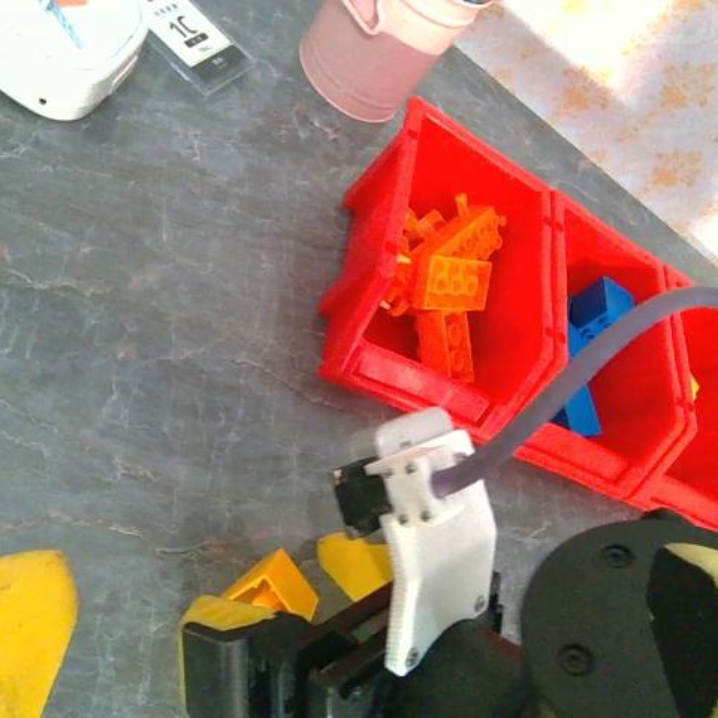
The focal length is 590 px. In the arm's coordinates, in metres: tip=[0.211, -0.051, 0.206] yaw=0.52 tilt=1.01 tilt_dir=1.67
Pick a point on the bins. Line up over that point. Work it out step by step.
Bins: pixel (395, 376)
Where the gripper would land: (110, 611)
Offset right in the picture ≈ 0.126 m
Offset up in the picture ≈ 0.121 m
Picture right, in the arm's axes = (cos(yaw), sin(yaw)) = (cos(0.52), sin(0.52)) = (0.868, 0.497)
Picture up, in the arm's axes = (-sin(yaw), cos(yaw)) = (-0.497, 0.868)
Move = offset right · picture right + offset up · picture up = 0.126 · (0.868, 0.497) + 0.121 · (-0.497, 0.868) = (0.049, 0.168) m
New position = tip + move = (0.211, -0.051) + (0.049, 0.168) = (0.260, 0.117) m
Length of the move = √(0.049² + 0.168²) = 0.175 m
Lined up before moving (within 0.02 m)? 0.175 ≥ 0.02, so no
